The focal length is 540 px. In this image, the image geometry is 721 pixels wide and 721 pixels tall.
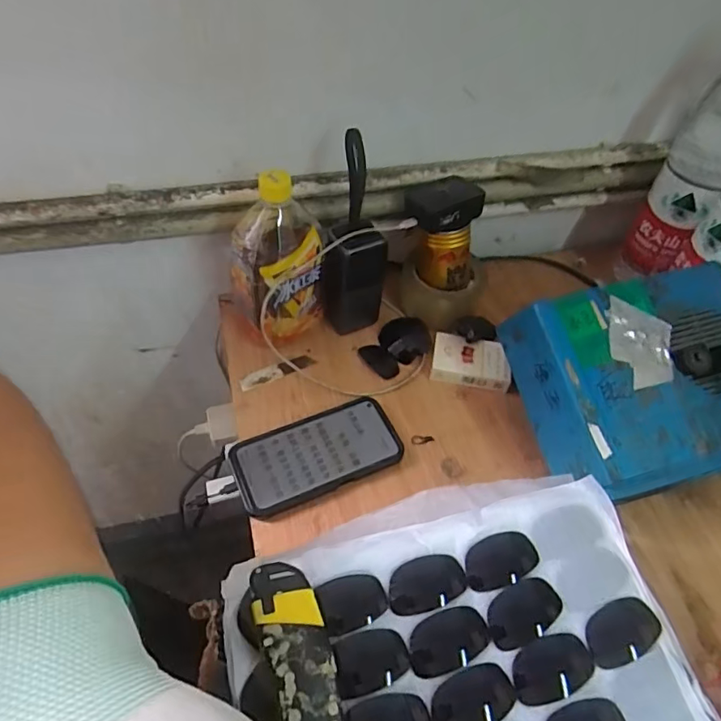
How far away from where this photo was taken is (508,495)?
1.390 feet

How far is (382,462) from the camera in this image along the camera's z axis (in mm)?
535

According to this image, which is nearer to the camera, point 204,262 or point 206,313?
point 204,262

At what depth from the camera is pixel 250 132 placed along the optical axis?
0.551 metres

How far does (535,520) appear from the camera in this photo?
1.302 feet

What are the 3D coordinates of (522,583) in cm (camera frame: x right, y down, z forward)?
(11.2, 15.4, 37.1)

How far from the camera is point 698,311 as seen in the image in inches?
21.10

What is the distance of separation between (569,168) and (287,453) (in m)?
0.495

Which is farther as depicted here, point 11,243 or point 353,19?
point 11,243

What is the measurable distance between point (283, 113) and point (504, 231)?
0.360 m

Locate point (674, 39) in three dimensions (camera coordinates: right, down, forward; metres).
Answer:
(0.331, -0.338, 0.565)

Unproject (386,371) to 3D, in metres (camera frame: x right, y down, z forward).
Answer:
(0.030, 0.013, 0.634)

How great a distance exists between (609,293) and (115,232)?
50.5 cm

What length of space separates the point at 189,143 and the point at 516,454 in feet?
1.512

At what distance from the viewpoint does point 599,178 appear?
2.296ft

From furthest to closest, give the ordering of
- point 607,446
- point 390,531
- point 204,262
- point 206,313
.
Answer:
point 206,313, point 204,262, point 607,446, point 390,531

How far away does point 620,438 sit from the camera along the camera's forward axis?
1.541 feet

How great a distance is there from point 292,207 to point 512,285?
337 mm

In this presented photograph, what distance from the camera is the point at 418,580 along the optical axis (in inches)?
15.44

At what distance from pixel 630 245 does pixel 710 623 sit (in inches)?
18.16

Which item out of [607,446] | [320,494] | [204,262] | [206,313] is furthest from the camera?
[206,313]

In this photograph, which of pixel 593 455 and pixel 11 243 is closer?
pixel 593 455

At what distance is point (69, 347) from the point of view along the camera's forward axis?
2.341 feet
